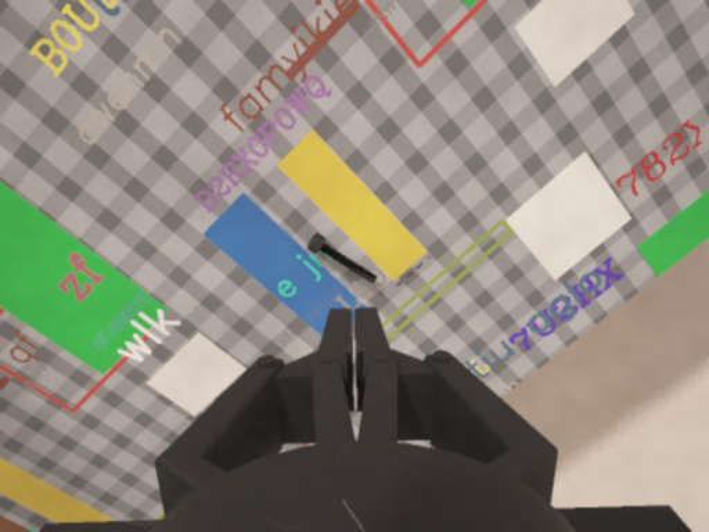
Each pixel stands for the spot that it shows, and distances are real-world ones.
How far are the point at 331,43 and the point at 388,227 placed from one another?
3.97 inches

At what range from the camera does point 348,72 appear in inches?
8.63

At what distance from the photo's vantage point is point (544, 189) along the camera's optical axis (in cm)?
25.1

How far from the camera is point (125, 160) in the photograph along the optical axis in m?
0.225

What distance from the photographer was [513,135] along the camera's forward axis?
0.781 feet

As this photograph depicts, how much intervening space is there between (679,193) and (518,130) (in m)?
0.112

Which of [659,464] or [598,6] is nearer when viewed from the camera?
[598,6]

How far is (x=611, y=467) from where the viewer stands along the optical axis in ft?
1.847

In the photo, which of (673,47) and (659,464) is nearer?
(673,47)

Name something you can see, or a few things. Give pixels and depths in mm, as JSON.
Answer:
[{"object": "bolt", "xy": [338, 256], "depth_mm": 246}]

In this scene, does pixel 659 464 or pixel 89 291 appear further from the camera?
pixel 659 464

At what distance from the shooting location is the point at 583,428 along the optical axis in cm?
62.6

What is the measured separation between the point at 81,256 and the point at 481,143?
23.2 centimetres

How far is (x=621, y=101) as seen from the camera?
0.237m

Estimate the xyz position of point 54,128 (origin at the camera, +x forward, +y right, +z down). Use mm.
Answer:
(216, -151, -69)

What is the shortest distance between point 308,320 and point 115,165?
0.136m

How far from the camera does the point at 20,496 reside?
0.296m

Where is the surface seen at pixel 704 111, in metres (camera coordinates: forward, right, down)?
(0.243, 0.198, -0.087)
